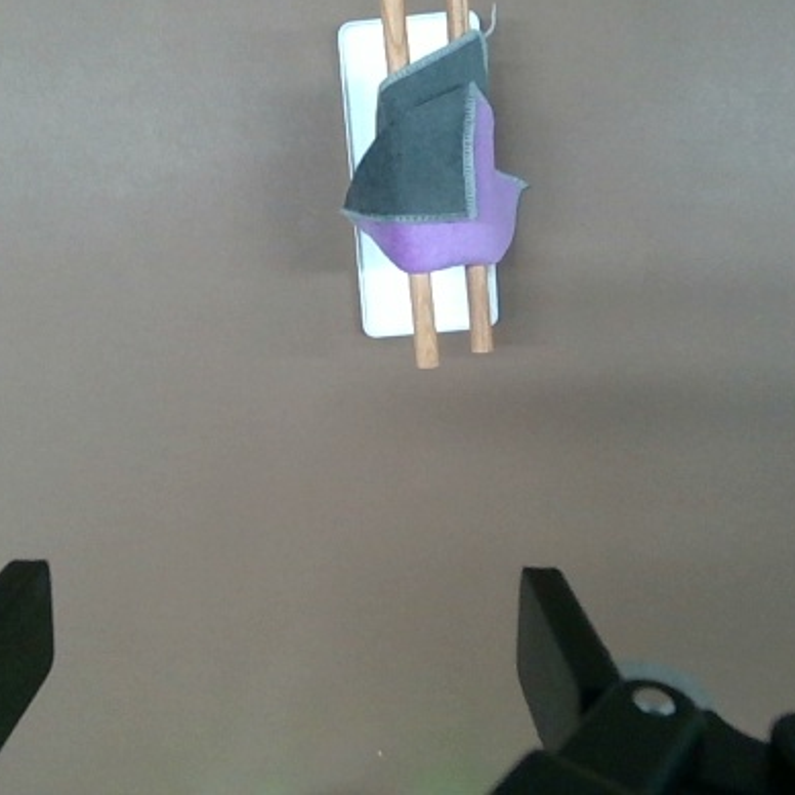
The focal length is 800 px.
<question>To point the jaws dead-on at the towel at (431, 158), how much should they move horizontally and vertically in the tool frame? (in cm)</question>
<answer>The gripper should go 6.5 cm right and 12.6 cm up.</answer>
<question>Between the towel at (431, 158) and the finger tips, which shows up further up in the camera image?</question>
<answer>The towel at (431, 158) is further up in the camera image.</answer>
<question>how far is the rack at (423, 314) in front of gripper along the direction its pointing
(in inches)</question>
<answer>Estimated 13.6 in.</answer>
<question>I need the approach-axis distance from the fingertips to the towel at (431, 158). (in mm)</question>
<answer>319 mm in the pointing direction.</answer>
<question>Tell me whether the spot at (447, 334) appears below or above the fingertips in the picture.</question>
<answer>The spot at (447, 334) appears above the fingertips in the picture.</answer>
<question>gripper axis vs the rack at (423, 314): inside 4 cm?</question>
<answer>No.</answer>
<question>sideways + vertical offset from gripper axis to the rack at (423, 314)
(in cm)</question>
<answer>Aligning the claw with the rack at (423, 314) in the gripper frame takes 6.3 cm right and 3.1 cm up.</answer>
